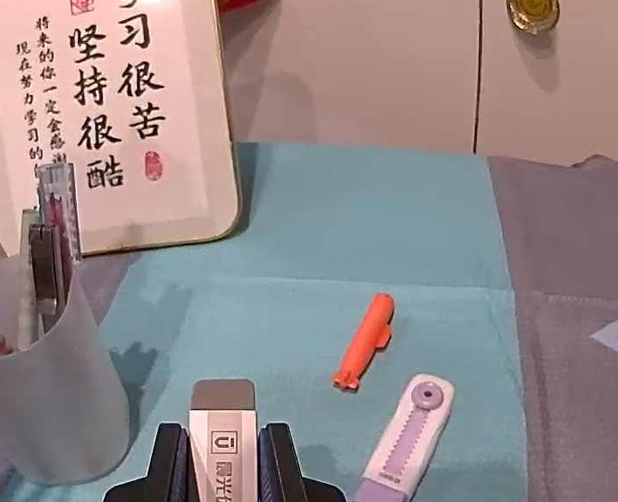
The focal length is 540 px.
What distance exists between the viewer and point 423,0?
0.546 metres

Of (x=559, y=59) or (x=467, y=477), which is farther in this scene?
(x=559, y=59)

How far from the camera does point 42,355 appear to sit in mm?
180

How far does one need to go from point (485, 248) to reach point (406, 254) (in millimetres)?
56

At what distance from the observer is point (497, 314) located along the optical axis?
30.4cm

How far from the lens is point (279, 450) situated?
0.344 ft

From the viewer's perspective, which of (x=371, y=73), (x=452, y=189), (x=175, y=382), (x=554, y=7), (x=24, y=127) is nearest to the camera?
(x=175, y=382)

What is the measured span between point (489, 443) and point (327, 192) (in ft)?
0.780

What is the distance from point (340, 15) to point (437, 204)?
30.5cm

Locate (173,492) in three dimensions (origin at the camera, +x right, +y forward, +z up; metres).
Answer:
(-0.024, 0.089, -0.044)

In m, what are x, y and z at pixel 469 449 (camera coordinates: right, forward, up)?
(0.079, 0.236, -0.091)

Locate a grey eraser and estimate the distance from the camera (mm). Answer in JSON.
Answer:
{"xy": [223, 491], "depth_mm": 104}

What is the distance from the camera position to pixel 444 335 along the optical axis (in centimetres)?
29.4

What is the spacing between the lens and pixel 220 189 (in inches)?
14.36

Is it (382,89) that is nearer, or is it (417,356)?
(417,356)

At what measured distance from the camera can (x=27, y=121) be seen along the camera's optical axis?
34.7cm

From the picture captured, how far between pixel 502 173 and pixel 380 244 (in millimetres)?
148

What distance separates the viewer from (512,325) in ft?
0.972
